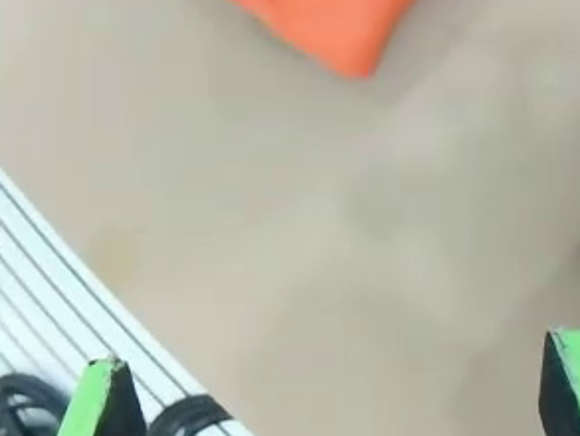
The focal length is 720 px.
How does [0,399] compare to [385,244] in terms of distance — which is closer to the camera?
[385,244]

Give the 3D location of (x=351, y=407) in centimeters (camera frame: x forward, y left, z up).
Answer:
(51.5, -4.3, -13.8)

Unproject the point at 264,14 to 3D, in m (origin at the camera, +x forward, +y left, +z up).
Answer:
(0.448, 0.018, 0.129)

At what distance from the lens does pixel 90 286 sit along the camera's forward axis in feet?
2.38

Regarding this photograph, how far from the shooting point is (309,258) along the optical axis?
50.8 cm

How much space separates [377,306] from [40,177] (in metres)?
0.28

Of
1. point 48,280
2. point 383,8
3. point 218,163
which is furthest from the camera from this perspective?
point 48,280

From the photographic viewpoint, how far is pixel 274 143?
1.650 feet

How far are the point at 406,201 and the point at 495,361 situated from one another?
5.08 inches

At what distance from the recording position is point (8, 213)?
0.74m

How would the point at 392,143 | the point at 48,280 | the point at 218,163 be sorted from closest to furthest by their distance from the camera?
the point at 392,143 → the point at 218,163 → the point at 48,280

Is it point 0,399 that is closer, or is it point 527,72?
point 527,72

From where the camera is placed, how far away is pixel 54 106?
0.55m

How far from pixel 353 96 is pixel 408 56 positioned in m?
0.05

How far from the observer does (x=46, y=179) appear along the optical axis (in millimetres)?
557

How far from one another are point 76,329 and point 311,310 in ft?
1.10

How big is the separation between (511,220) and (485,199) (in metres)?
0.02

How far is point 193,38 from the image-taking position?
50.9cm

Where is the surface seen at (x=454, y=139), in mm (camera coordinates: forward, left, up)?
(470, -109, 52)

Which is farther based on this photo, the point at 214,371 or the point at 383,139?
the point at 214,371

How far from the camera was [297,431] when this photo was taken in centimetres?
52.8

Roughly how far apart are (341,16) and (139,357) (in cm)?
43.2

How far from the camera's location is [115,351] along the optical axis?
0.73 m
